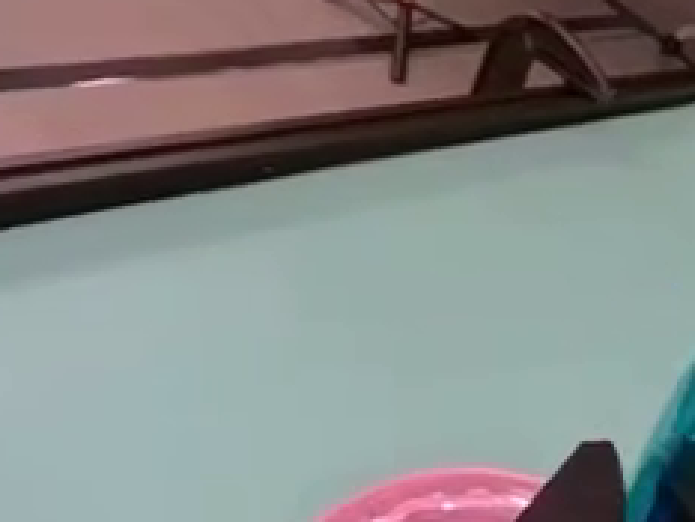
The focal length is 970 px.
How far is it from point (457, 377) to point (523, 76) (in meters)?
0.242

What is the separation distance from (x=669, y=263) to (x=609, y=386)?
3.94 inches

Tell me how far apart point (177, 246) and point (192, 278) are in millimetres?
19

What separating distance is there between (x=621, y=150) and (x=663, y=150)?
0.030 m

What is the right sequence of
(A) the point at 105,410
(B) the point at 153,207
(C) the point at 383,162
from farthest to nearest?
(C) the point at 383,162
(B) the point at 153,207
(A) the point at 105,410

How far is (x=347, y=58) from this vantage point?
90.28 inches

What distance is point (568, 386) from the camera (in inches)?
14.53

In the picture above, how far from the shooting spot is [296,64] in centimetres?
222.2

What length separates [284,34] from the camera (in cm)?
230.7

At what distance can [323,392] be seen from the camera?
34.1cm

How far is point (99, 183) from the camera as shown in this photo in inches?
15.02

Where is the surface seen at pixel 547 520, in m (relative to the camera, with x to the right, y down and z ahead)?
(0.017, 0.022, 0.080)

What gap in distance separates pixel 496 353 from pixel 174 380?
0.398 ft

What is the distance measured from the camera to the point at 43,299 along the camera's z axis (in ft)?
1.141

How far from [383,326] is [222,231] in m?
0.074

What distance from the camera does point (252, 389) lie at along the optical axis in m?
0.336

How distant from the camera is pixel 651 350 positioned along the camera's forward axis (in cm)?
39.5

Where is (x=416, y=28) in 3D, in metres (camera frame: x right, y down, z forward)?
(0.179, -0.577, 2.447)

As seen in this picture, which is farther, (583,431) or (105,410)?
(583,431)

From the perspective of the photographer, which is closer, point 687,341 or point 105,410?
point 105,410

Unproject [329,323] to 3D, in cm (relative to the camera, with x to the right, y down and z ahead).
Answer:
(-0.5, 2.4, 36.8)

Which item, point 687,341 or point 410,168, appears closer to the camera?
point 687,341

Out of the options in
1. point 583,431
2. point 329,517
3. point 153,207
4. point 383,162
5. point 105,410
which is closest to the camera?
point 329,517
